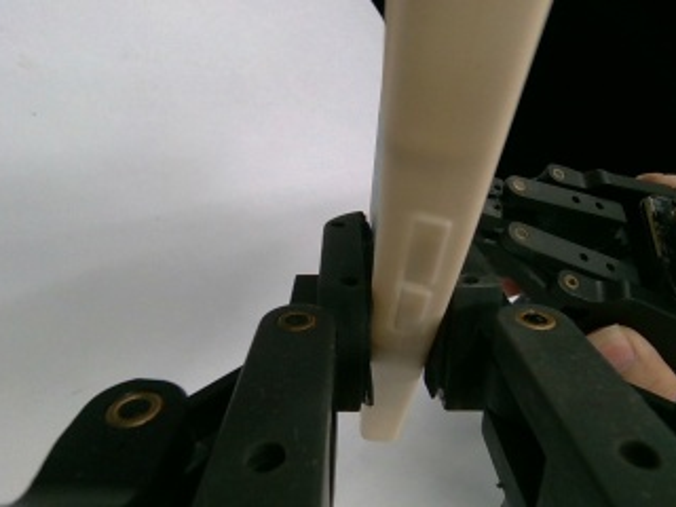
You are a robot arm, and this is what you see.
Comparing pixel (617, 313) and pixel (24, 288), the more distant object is pixel (24, 288).
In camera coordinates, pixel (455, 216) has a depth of 6.2 cm.
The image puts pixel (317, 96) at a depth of 38.1 cm.
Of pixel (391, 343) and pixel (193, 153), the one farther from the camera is pixel (193, 153).
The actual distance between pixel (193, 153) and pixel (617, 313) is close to 22.7 cm.
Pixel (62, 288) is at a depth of 19.1 cm.
